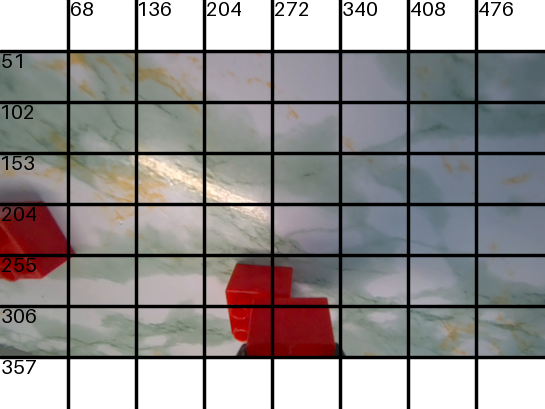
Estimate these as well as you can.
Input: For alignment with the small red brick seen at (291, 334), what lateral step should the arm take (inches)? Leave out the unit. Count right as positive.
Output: +0.1
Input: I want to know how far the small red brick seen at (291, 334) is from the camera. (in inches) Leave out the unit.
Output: 3.3
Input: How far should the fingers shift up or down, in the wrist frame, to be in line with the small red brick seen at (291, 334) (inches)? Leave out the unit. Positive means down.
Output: -0.7
